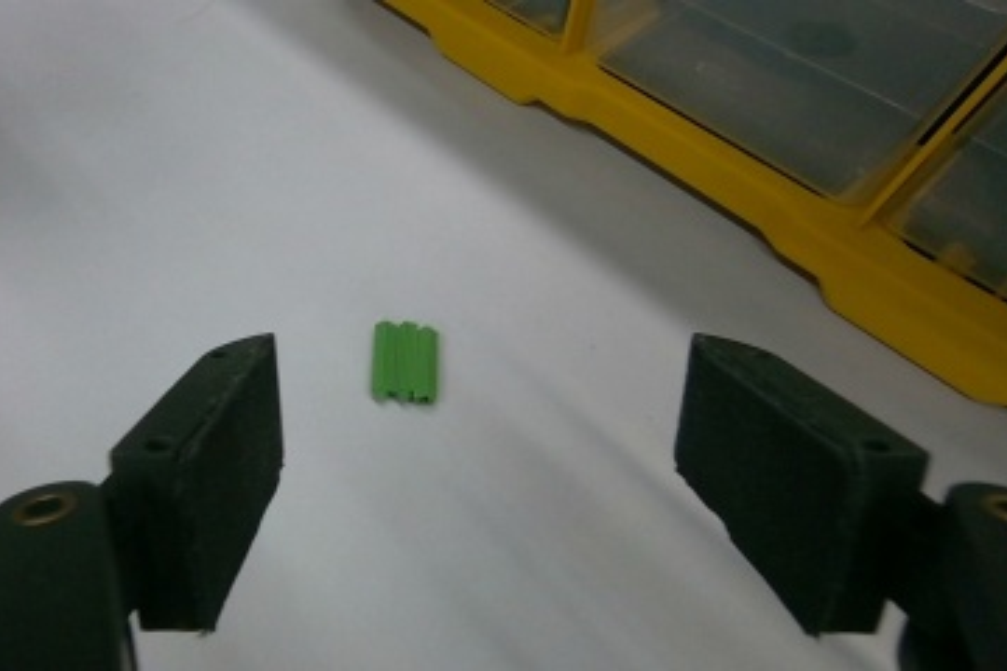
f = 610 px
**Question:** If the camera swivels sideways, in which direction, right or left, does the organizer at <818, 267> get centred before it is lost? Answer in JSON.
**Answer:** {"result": "right"}

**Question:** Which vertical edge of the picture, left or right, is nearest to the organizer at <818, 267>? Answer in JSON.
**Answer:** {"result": "right"}

